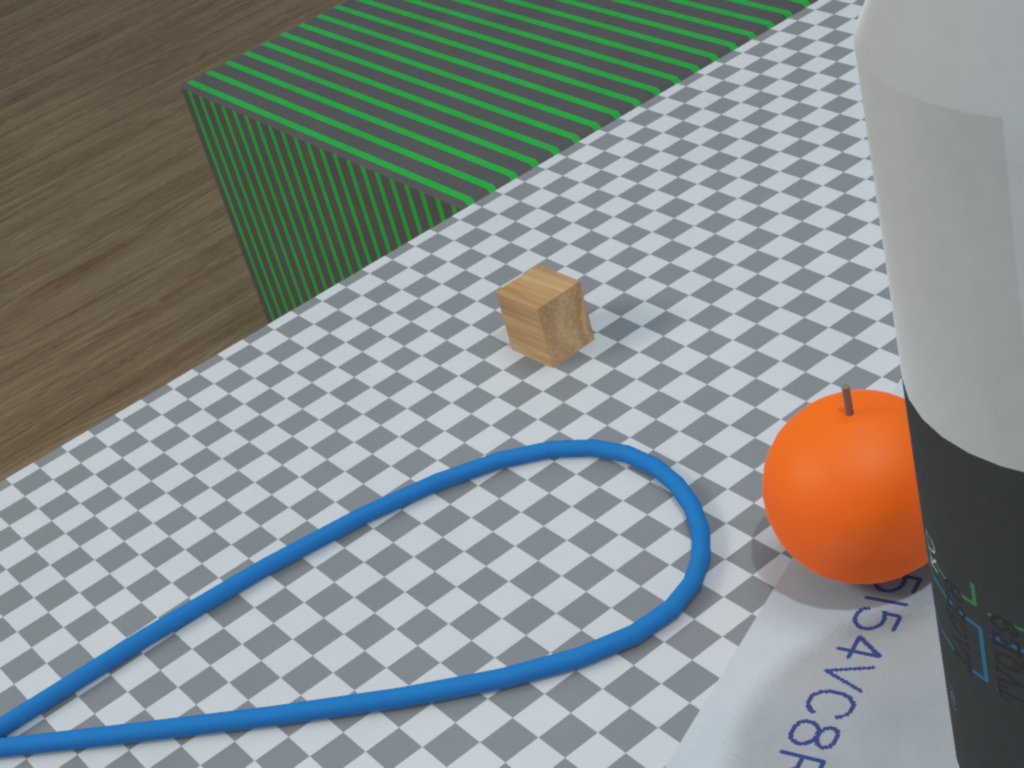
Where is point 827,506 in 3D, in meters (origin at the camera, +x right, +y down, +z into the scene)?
(0.092, 0.036, 0.529)

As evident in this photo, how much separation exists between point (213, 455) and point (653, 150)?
258 mm

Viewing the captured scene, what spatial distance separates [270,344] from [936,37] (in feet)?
1.616

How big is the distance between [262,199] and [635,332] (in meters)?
1.223

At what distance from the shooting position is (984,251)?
32.2 centimetres

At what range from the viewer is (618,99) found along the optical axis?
5.316ft

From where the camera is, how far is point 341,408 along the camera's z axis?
0.714 m

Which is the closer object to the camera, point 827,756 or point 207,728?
point 827,756

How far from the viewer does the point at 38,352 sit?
2.374 metres

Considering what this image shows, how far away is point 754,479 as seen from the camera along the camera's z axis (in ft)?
2.021

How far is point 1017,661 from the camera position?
37.9 cm

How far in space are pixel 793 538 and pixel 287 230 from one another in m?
1.380

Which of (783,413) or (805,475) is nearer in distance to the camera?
(805,475)

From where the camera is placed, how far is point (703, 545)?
23.02 inches

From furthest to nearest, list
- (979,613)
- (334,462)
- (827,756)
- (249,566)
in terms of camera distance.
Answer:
(334,462) → (249,566) → (827,756) → (979,613)

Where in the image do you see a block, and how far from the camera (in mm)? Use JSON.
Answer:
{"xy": [545, 315], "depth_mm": 691}

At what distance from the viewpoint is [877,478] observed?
0.525m

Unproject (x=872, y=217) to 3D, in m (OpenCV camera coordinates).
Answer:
(0.147, -0.068, 0.737)
